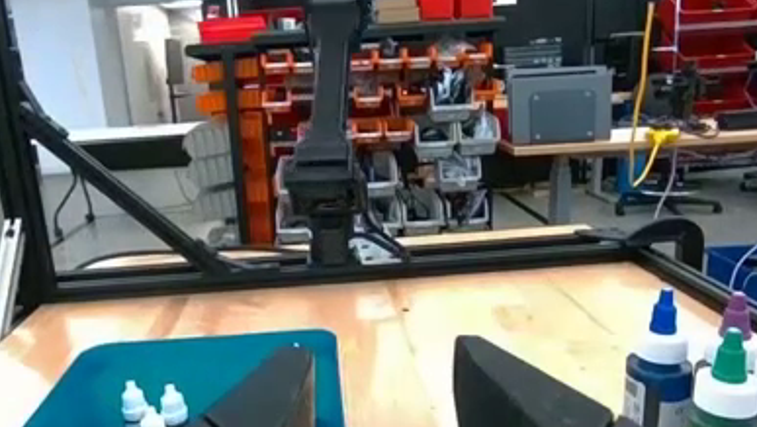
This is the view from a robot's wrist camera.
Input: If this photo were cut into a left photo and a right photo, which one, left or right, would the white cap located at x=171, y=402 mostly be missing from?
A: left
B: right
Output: B
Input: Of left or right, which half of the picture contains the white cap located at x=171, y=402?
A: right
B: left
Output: B
